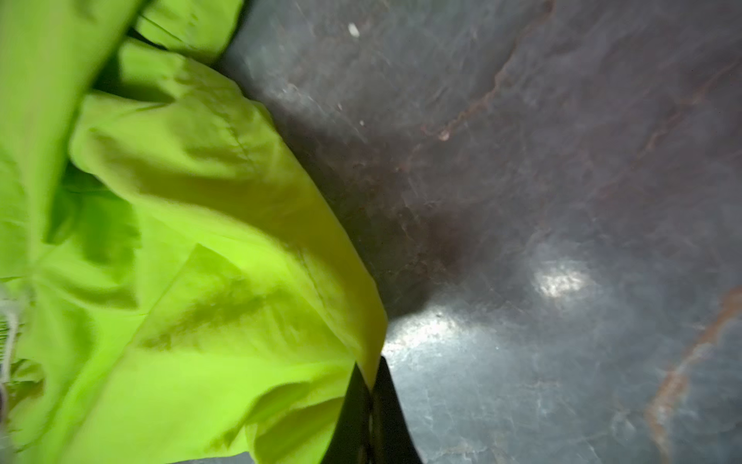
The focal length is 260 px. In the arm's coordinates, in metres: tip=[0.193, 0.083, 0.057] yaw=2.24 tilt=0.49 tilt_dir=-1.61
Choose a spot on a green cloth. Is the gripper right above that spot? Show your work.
Green cloth: at (186, 277)
Where the gripper would land: (397, 312)
Offset right in the picture ≈ -0.106 m
Offset up in the picture ≈ 0.016 m
Picture right, in the arm's axes = (cos(yaw), sin(yaw)) = (cos(2.24), sin(2.24)) = (-0.620, 0.784)
Picture up, in the arm's axes = (-sin(yaw), cos(yaw)) = (-0.784, -0.620)
Move = offset right × picture right + offset up × picture up = -0.106 × (-0.620, 0.784) + 0.016 × (-0.784, -0.620) = (0.053, -0.093) m
Goal = tip + move = (0.193, 0.083) + (0.053, -0.093) = (0.246, -0.010) m
Length of the move = √(0.053² + (-0.093)²) = 0.107 m
Lined up (within 0.02 m)? 0.107 ≥ 0.02, so no
